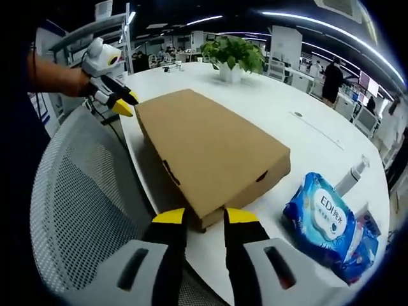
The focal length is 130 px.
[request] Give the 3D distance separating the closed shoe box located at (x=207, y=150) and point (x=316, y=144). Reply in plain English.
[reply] Best guess: 38.1 cm.
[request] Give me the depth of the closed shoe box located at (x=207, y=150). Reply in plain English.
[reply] I'd say 16.7 cm.
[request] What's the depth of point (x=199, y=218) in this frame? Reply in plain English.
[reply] The depth is 10.9 cm.
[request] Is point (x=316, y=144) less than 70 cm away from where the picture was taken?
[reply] yes
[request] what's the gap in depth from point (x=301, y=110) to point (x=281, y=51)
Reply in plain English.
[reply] Point (x=281, y=51) is farther by 297.8 cm.
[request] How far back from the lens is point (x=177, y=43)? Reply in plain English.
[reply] Roughly 508.6 cm from the viewpoint.
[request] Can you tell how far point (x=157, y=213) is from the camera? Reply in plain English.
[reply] 19.2 cm.
